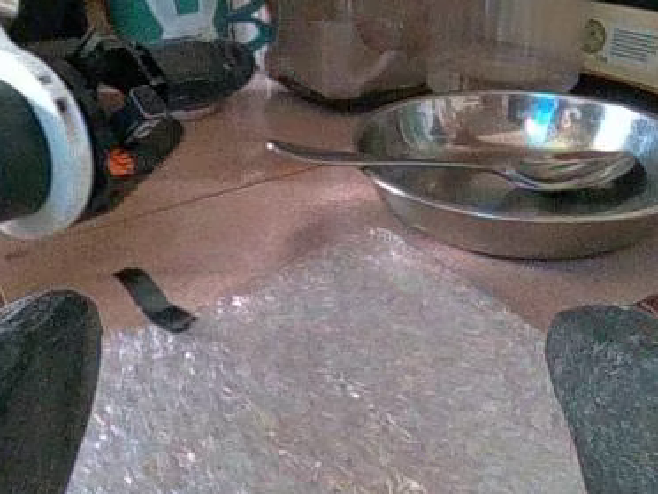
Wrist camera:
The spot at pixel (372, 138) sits 374 millimetres from the camera.
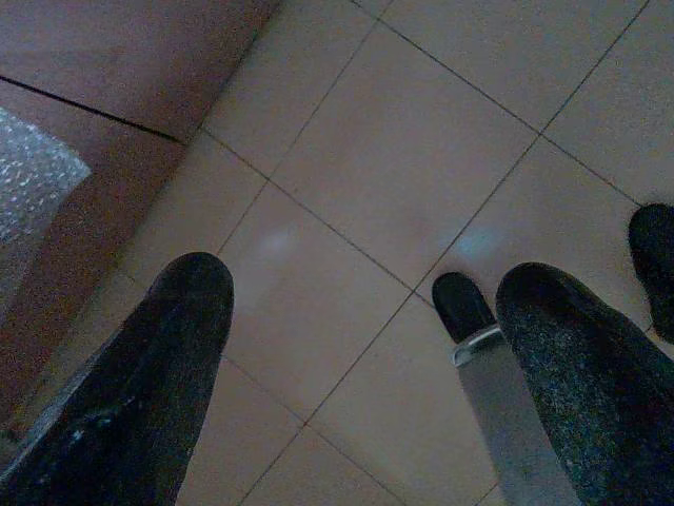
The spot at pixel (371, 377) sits 702 millimetres from the camera.
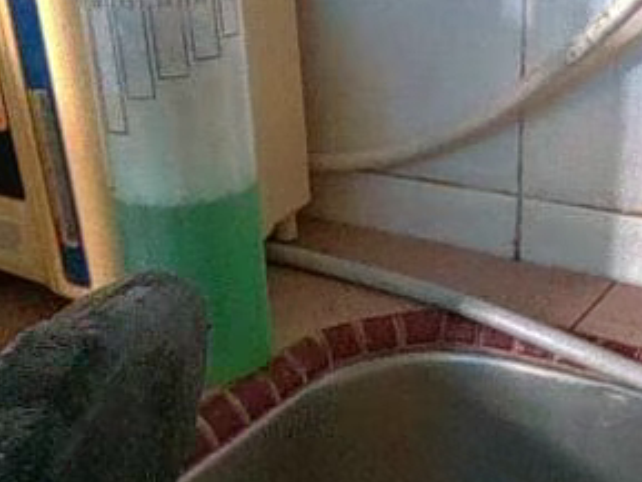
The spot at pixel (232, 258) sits 364 millimetres from the camera.
